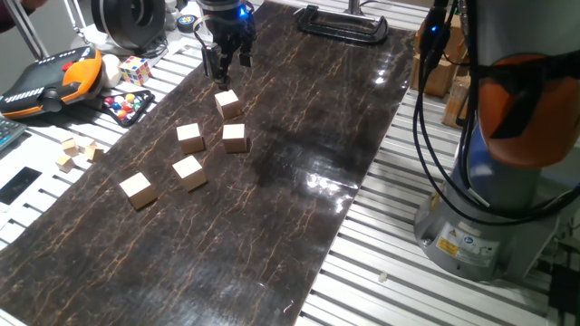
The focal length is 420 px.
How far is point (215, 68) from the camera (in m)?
0.74
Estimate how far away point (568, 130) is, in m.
0.47
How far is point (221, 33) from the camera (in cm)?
72.4
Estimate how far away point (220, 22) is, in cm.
70.9
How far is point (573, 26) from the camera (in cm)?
43.1
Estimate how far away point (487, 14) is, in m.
0.47
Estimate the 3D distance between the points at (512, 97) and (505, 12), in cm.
9.3
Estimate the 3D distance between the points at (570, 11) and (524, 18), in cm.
4.2
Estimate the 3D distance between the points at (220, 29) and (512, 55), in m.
0.46
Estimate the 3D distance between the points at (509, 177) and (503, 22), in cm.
18.9
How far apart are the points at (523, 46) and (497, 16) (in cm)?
4.3
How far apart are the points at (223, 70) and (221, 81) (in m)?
0.02
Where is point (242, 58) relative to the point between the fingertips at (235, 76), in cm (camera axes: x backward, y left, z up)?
-1.6, -1.3, 4.1
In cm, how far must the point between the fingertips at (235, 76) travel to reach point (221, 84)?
5.8
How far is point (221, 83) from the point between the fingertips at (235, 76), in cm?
5.9
